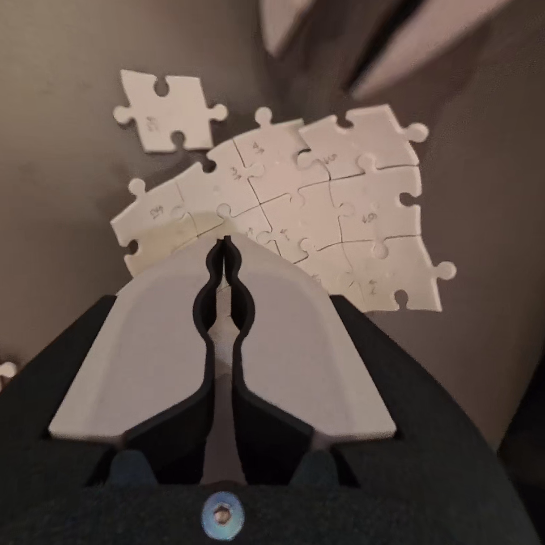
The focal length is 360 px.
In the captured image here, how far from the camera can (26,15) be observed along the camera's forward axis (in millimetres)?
108

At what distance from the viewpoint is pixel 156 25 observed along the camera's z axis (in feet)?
0.402

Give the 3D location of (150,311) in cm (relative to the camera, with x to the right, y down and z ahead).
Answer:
(-3.1, 1.0, 8.7)

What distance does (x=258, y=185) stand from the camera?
0.138m

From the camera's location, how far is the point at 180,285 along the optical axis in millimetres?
96

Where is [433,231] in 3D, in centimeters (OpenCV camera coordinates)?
(7.5, -2.0, 18.4)

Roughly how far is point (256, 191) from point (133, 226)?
48 mm

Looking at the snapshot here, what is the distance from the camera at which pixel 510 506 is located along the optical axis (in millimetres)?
59

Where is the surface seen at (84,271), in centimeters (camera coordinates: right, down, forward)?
(-7.3, -0.1, 13.0)

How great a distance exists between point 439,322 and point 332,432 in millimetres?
150

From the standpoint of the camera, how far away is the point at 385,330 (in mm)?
186

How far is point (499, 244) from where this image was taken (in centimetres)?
19.9

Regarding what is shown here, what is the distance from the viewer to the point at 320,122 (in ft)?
0.410

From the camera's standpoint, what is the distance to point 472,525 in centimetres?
5.6
